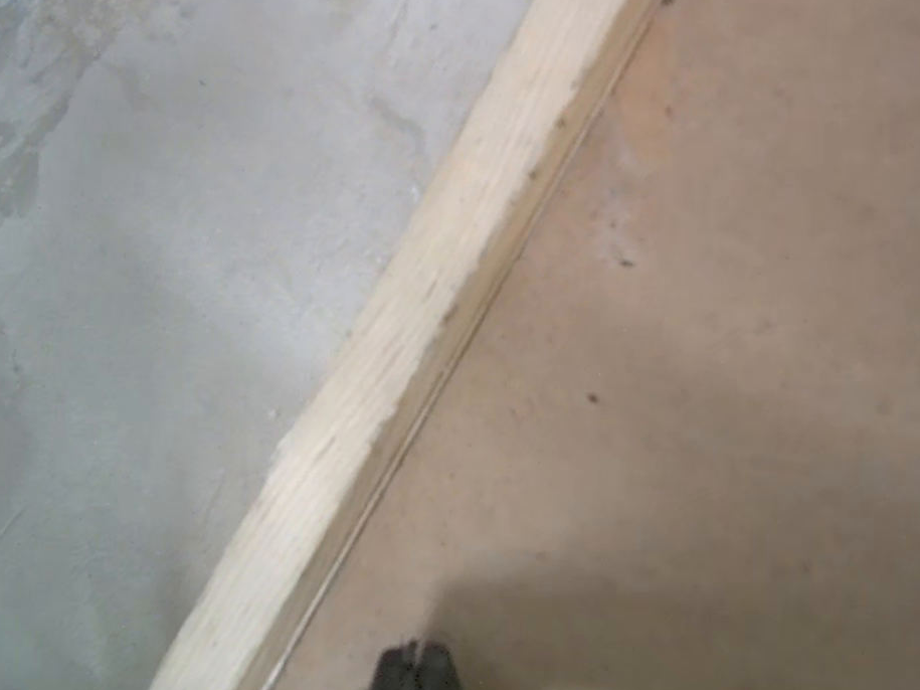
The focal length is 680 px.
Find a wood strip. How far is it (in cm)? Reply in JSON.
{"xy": [554, 75], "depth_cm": 11.0}
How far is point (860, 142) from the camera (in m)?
0.095
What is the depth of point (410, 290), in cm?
11.4
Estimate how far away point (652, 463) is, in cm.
10.0
